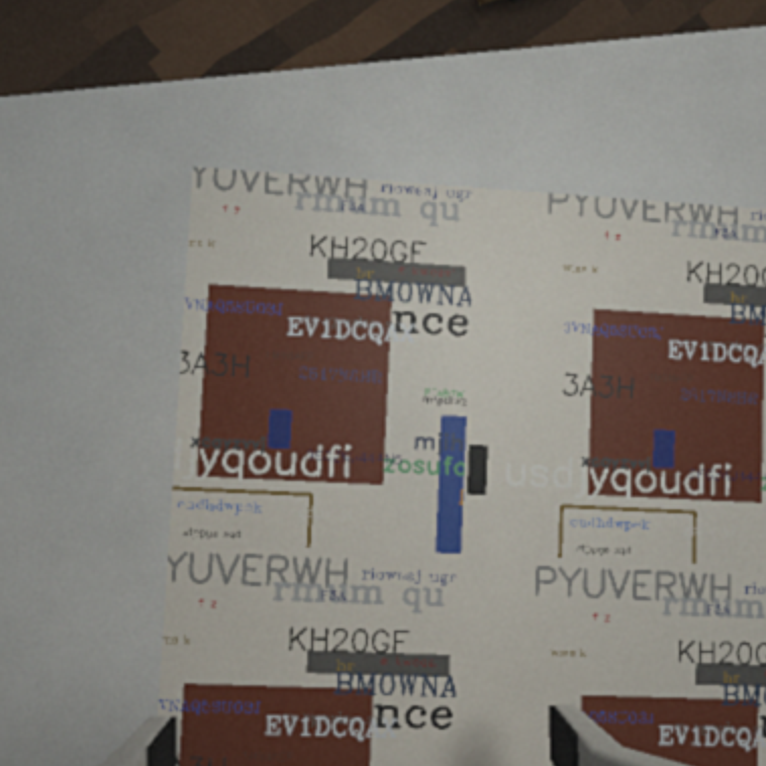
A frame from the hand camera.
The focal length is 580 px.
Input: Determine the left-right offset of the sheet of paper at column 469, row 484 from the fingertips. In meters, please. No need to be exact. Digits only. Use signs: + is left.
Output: -0.04
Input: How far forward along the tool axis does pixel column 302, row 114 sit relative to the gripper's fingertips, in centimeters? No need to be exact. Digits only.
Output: 5
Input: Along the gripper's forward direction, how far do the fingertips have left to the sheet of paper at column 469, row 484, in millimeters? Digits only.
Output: 52
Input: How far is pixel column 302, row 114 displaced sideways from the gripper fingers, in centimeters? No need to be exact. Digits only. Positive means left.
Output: 2
